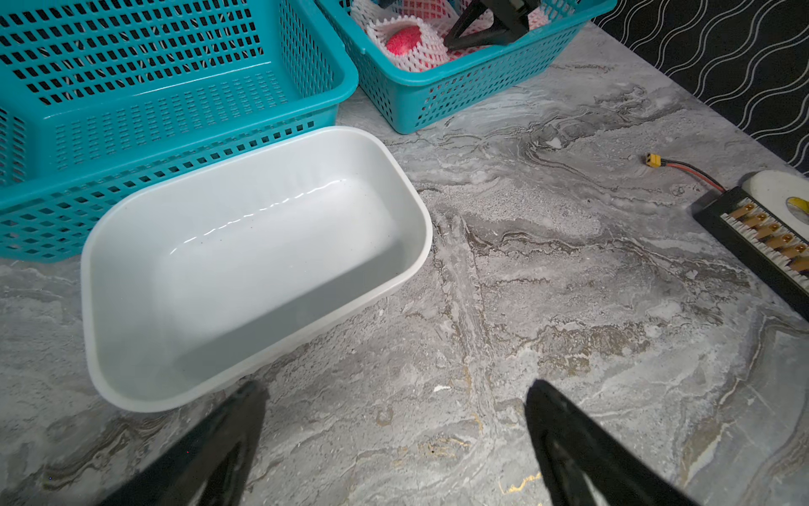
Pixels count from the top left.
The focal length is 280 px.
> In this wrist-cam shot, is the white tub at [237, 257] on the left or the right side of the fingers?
I'd say left.
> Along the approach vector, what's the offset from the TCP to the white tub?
Around 17.4 centimeters forward.
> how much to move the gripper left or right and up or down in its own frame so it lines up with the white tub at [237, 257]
The gripper should go 15.6 centimeters left and 5.0 centimeters down.
